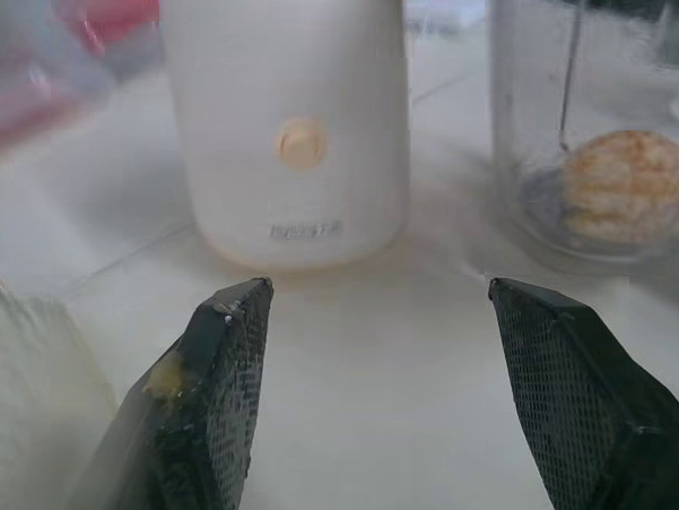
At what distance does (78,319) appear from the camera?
225mm

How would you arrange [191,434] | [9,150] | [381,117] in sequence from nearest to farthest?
[191,434], [381,117], [9,150]

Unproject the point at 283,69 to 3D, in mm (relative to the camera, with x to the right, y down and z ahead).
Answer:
(-23, -76, 181)

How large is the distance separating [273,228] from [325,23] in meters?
0.097

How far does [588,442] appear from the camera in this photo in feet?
0.211

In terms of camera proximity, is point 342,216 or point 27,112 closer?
point 342,216

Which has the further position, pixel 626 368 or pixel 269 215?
pixel 269 215

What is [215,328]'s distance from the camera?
0.235 feet

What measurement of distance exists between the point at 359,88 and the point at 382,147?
0.034 metres

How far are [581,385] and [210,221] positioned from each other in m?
0.204

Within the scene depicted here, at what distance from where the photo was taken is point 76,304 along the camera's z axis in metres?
0.233

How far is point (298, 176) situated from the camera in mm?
208

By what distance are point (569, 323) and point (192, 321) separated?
0.205 feet

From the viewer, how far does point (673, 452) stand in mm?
55

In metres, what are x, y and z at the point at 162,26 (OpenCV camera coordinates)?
(-0.079, -0.102, 0.196)

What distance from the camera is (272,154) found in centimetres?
20.1

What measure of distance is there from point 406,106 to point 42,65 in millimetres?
356

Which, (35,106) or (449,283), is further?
(35,106)

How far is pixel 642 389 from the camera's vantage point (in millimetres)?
61

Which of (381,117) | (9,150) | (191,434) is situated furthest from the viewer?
(9,150)

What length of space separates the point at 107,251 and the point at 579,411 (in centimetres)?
26.9

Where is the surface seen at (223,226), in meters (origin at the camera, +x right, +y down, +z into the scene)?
(-0.062, -0.015, 0.234)

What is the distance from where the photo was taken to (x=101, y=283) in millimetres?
247
